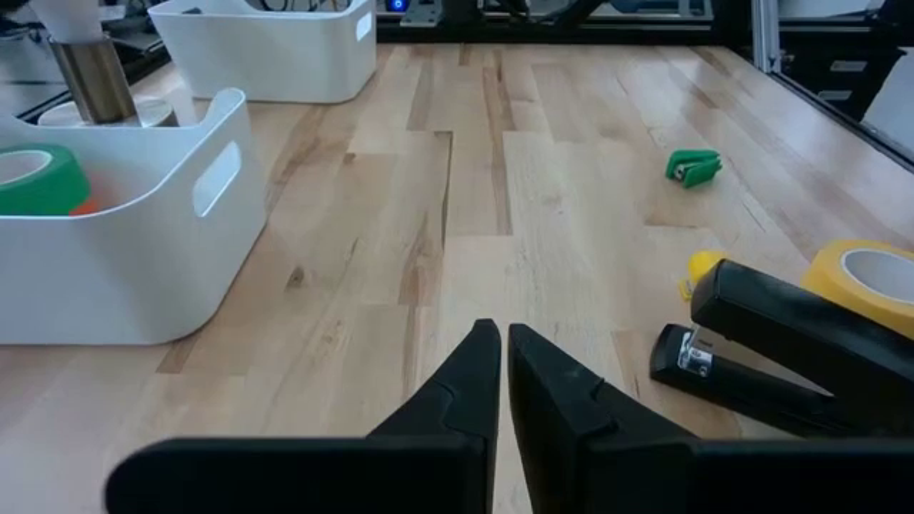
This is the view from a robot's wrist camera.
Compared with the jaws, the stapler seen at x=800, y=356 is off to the right.
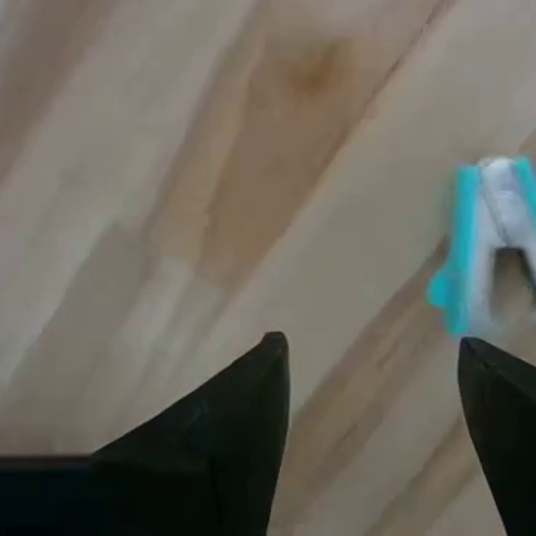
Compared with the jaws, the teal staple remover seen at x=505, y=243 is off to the right.
